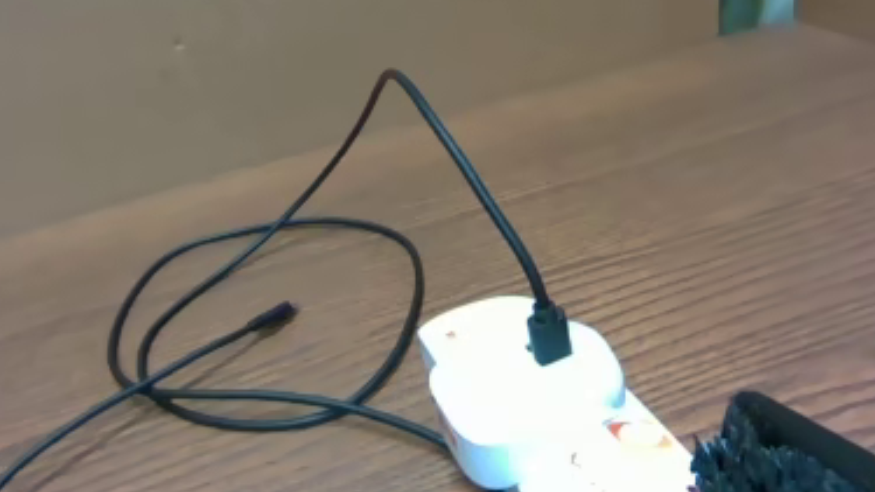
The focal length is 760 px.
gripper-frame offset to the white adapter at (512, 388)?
57 mm to the right, 121 mm down, 142 mm forward.
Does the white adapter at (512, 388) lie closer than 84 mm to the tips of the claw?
No.
